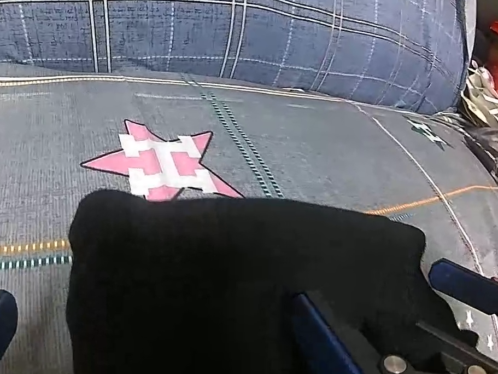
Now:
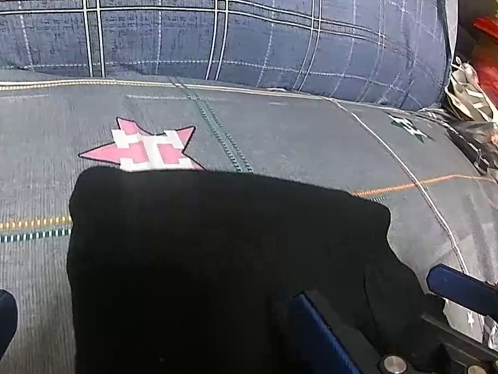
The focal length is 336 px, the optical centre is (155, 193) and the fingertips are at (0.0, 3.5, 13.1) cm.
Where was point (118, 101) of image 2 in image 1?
[126, 100]
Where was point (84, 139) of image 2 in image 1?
[88, 144]
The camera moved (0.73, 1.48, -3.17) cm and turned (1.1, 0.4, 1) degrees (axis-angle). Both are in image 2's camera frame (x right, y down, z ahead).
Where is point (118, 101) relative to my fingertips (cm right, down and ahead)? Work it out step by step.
In image 1: (126, 100)
Lens distortion: small
With the camera's turn undone = (126, 100) rotated by (-1.1, -0.4, -1) degrees = (122, 107)
Parallax in y = 107 - 101 = 6 px, too small to triangulate
Depth by eye ≈ 31.9 cm
Right of the camera ≈ -3.7 cm
Down from the camera ≈ -9.1 cm
Offset = (right, down, depth) - fingertips = (-3.7, -9.1, 31.9) - (0.0, 3.5, 13.1) = (-3.7, -12.6, 18.8) cm
Between the fingers? no
